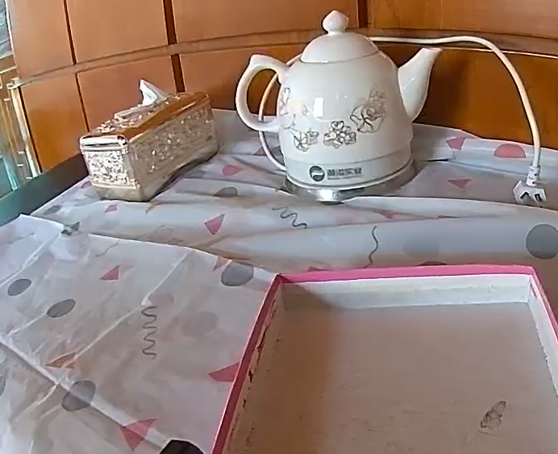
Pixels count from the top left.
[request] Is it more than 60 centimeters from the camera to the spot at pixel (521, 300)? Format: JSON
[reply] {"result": false}
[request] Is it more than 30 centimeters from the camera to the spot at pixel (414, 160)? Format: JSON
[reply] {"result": true}
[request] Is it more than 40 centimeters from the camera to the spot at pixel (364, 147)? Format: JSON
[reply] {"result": true}
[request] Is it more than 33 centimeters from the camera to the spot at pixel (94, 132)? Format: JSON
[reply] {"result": true}
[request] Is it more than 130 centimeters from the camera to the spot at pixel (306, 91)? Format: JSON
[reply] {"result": false}
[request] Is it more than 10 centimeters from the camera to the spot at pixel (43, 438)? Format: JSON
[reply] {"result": true}
